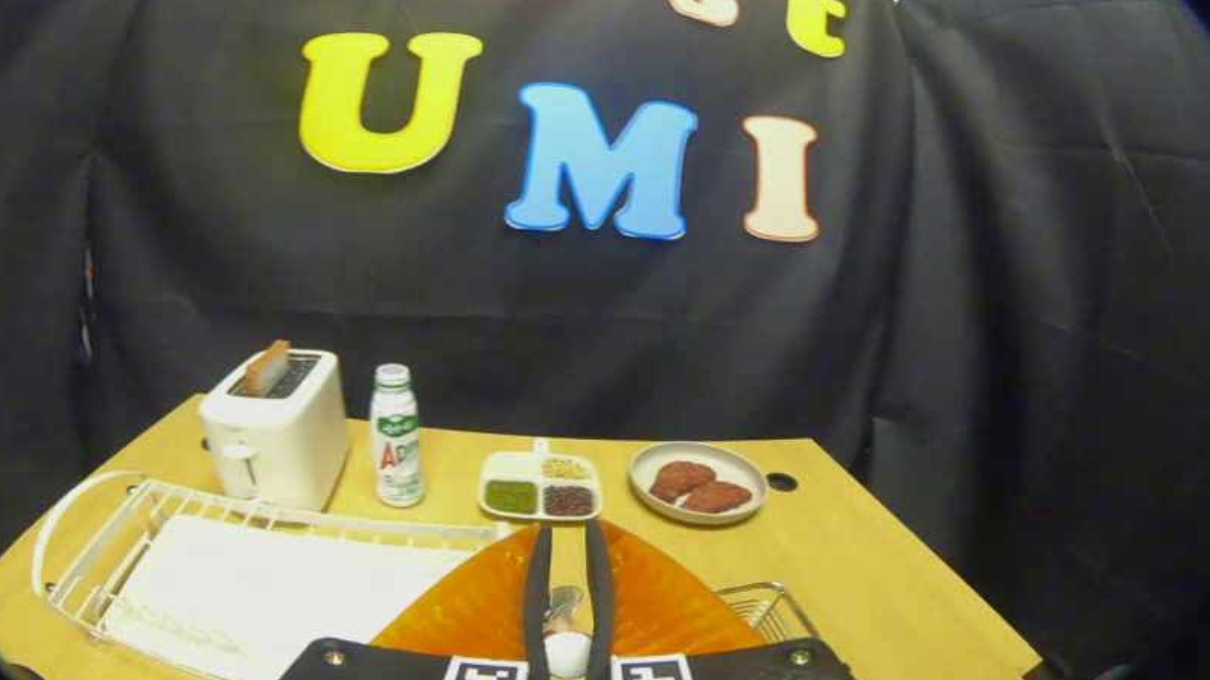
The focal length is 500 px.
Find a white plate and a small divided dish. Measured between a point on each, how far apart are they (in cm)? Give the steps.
White plate: pixel (737, 470), depth ≈ 65.7 cm
Small divided dish: pixel (534, 475), depth ≈ 62.8 cm
Difference across the image ≈ 28.2 cm
Depth difference = 65.7 - 62.8 = 2.9 cm
Straight-line distance = √(difference across the image² + depth difference²) = √(28.2² + 2.9²) = 28.3 cm
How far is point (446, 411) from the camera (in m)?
0.870
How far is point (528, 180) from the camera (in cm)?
81.8
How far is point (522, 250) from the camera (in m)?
0.840
